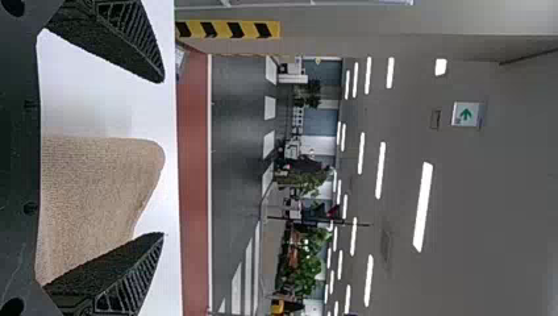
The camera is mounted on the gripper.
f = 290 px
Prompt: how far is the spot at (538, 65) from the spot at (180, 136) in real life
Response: 2.85 meters.

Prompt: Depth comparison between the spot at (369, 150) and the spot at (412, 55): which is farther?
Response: The spot at (369, 150).

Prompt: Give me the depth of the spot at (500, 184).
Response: 2.42 meters.

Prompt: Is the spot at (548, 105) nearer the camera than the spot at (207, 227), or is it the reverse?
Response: The spot at (548, 105).

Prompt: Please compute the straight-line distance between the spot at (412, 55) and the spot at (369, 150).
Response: 5.54 meters.

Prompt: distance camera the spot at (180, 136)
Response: 2.49 meters.

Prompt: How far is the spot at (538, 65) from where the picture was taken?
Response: 2.09 meters.

